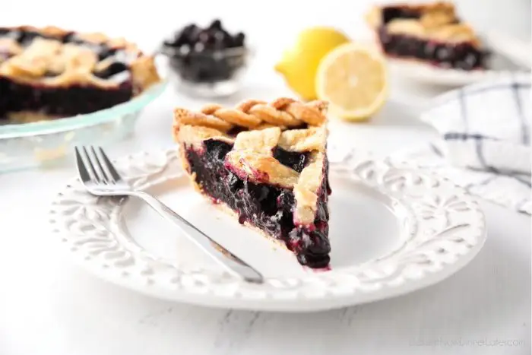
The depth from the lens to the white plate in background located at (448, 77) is 956 mm.
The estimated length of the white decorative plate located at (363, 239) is 245 mm.
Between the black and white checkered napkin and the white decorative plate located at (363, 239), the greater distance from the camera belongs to the black and white checkered napkin.
